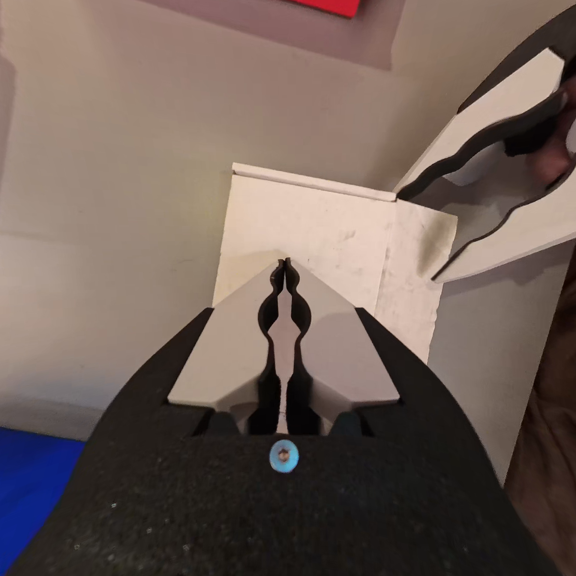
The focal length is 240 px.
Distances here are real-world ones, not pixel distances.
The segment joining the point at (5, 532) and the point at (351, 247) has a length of 252 millimetres.
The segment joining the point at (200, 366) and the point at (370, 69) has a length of 255 millimetres.
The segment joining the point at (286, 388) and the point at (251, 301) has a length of 92 millimetres.
